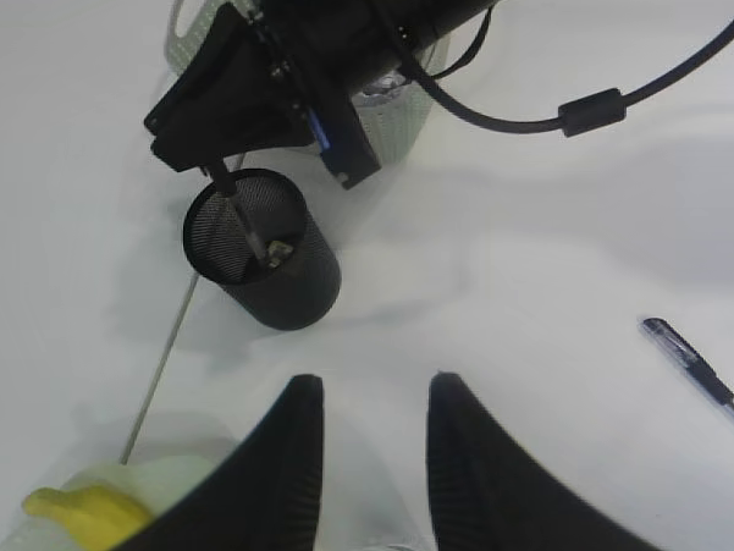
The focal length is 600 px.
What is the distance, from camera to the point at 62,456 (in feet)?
1.49

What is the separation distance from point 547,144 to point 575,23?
0.12 m

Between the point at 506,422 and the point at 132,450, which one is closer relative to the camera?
the point at 506,422

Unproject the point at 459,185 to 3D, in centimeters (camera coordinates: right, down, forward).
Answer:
(7.4, -7.2, 47.9)

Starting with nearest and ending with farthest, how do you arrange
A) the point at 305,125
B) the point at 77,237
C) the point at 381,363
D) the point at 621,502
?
the point at 305,125
the point at 621,502
the point at 381,363
the point at 77,237

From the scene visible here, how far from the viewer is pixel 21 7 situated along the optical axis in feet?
2.15

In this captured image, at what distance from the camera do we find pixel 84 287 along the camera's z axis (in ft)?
1.66

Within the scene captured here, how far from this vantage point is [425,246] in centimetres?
46.4

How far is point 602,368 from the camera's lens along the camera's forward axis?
40.8 centimetres

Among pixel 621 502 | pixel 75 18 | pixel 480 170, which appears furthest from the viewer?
pixel 75 18

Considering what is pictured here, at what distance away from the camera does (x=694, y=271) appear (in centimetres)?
42.1

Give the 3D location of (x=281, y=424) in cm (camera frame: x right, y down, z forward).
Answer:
(-1.4, 2.4, 9.6)

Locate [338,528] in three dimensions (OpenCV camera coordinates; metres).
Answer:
(-0.018, 0.165, 0.401)

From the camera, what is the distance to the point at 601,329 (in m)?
0.42

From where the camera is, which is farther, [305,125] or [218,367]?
[218,367]

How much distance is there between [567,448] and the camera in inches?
15.50

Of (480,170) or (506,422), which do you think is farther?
(480,170)

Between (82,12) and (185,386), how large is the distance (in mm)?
435

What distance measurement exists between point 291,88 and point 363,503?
27.2cm

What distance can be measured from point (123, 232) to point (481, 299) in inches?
12.17

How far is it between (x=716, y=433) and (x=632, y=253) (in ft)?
0.42

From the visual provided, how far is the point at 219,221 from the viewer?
412 millimetres

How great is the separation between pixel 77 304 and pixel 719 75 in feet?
1.80
